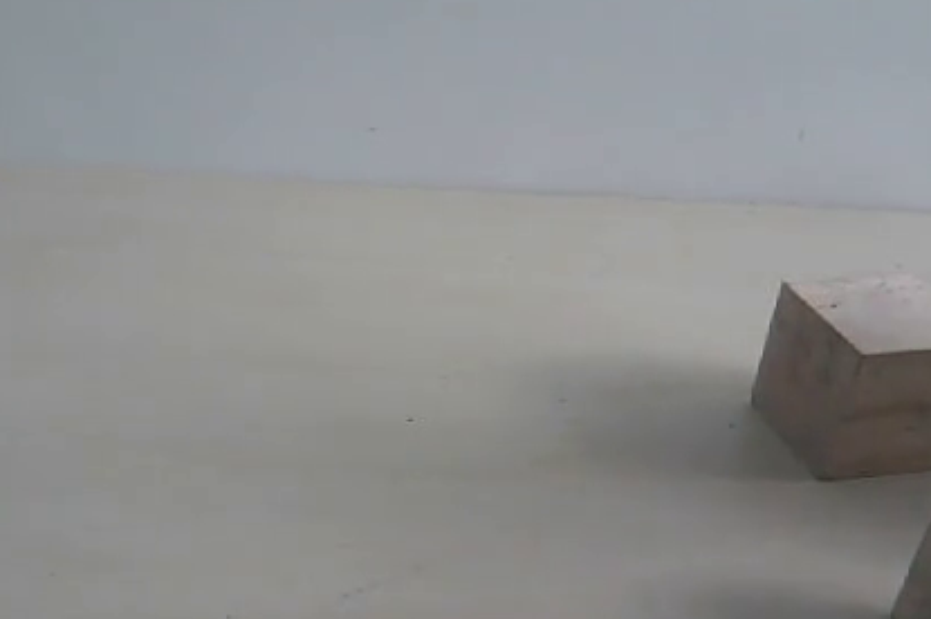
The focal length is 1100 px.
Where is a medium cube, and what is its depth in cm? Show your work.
Location: (873, 375)
Edge pixels: (867, 279), (882, 473)
Size in pixels = √((882 − 867)² + (473 − 279)²) = 195 px
Physical size ≈ 7.7 cm
Depth = focal length × physical size ÷ size in pixels = 1100 × 7.7 ÷ 195 = 43.4 cm
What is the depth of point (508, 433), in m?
0.456
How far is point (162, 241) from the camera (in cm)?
59.8
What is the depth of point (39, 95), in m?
0.652
